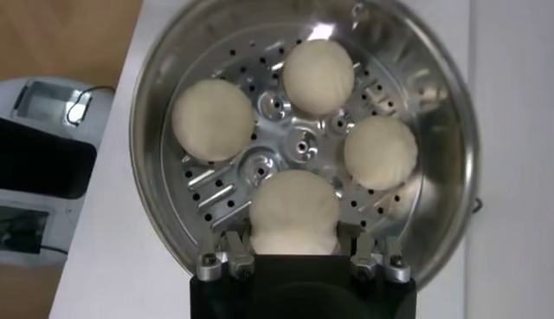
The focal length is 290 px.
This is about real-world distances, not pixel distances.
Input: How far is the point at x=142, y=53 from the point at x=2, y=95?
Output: 80.3 cm.
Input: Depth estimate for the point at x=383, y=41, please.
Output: 30.5 cm.
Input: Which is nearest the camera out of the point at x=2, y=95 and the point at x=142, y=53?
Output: The point at x=142, y=53.
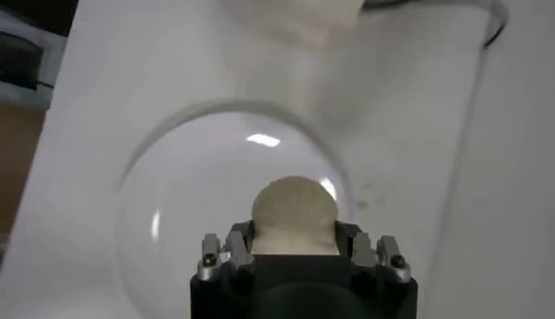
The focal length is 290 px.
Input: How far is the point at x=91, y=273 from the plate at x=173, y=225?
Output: 11.6 cm.
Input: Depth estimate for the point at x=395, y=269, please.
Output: 14.8 cm.
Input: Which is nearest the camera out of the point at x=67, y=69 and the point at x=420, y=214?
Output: The point at x=67, y=69.
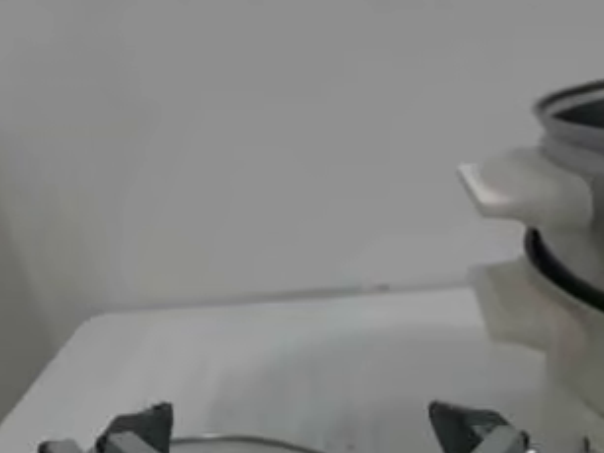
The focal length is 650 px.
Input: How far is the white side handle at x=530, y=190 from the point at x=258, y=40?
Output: 41.9 cm.
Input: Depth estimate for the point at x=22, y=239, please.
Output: 71.6 cm.
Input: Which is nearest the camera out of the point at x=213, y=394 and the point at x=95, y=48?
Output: The point at x=213, y=394.
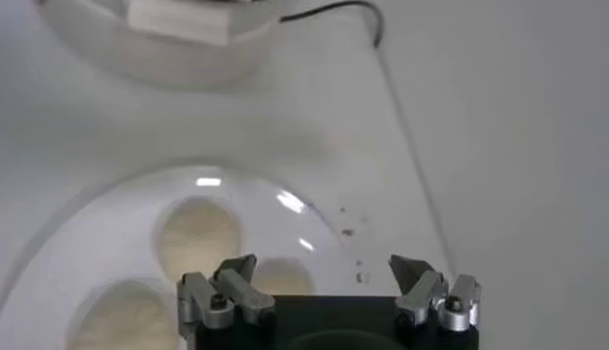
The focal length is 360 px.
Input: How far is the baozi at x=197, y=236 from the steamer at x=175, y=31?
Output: 18.4 cm.
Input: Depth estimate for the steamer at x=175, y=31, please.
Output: 28.8 cm.
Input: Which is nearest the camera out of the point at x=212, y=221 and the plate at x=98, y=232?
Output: The plate at x=98, y=232.
